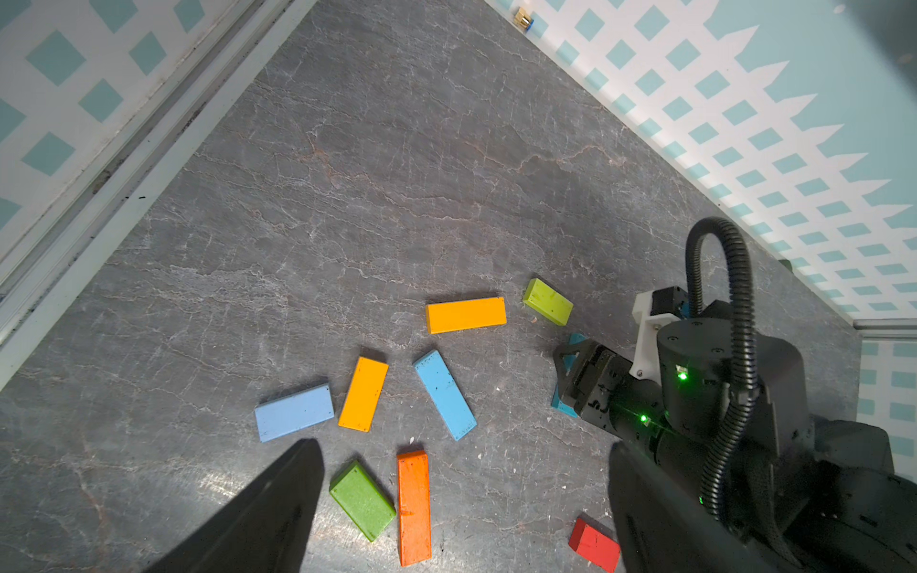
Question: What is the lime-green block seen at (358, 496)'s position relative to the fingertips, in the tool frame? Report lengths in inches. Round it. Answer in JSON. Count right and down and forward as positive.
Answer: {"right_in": -4, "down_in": 8, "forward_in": 4}

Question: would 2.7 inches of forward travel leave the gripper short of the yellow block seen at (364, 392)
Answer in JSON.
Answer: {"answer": true}

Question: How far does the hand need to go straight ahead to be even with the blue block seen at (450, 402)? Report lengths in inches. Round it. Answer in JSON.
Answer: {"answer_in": 7}

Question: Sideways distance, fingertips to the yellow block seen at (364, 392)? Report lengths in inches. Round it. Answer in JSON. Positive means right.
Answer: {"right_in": -4}

